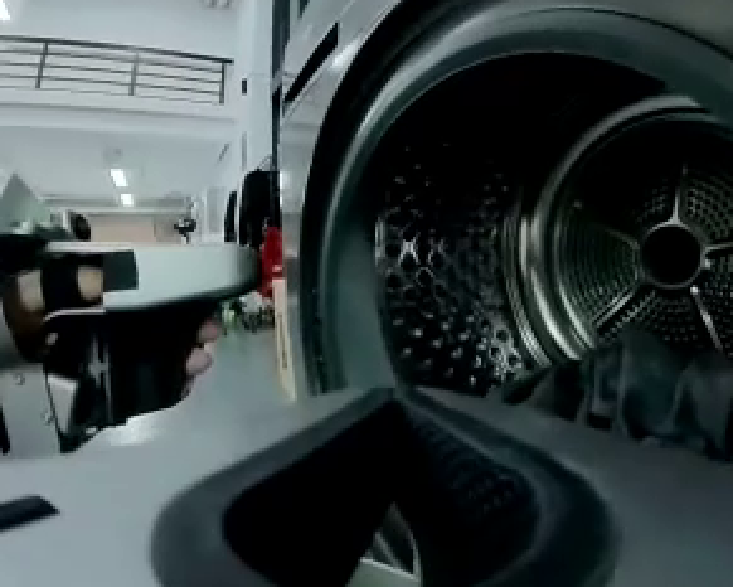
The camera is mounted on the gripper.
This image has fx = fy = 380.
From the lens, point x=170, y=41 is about 167.7 in away.
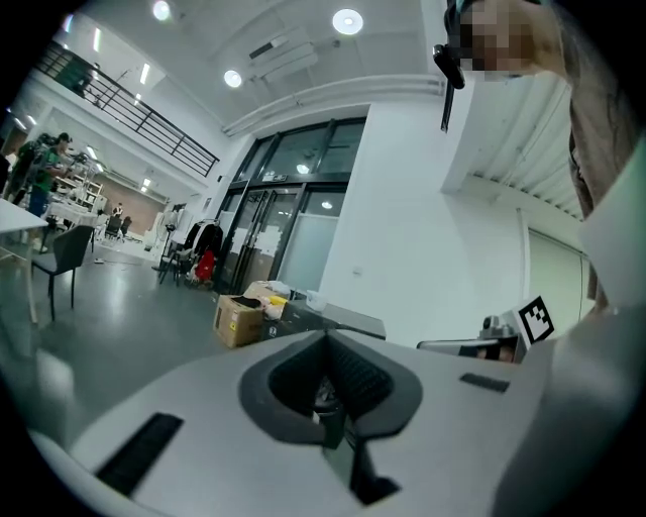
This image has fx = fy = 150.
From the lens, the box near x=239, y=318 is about 54.2 in away.
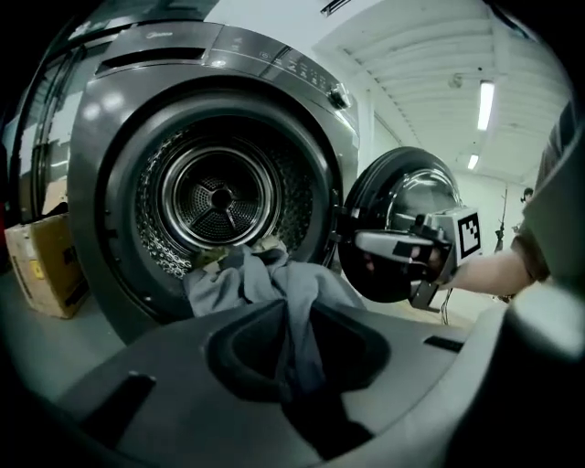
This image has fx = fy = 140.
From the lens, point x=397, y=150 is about 10.3 in away.
